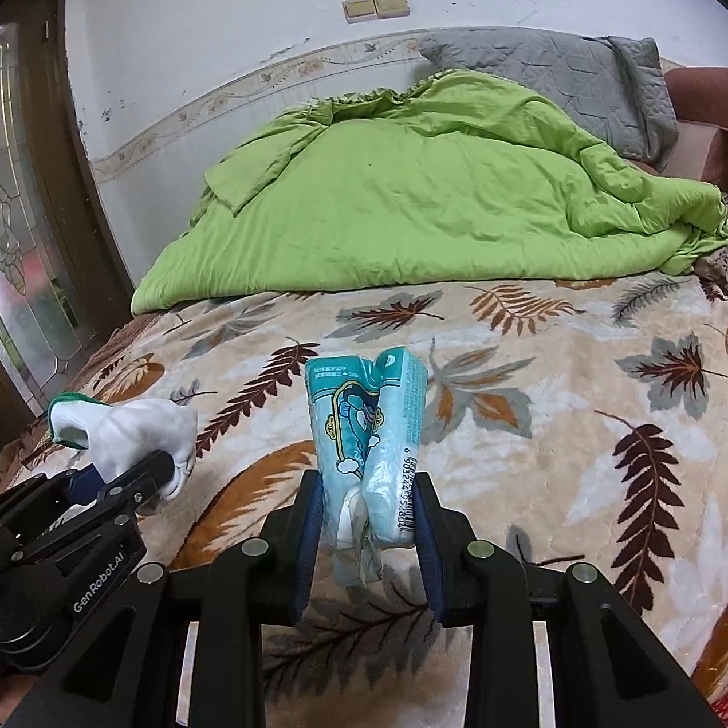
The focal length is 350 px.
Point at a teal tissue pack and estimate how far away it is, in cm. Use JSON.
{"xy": [364, 429], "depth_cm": 12.2}
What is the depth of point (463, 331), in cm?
39.1
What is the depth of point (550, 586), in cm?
6.4
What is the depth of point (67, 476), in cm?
13.8
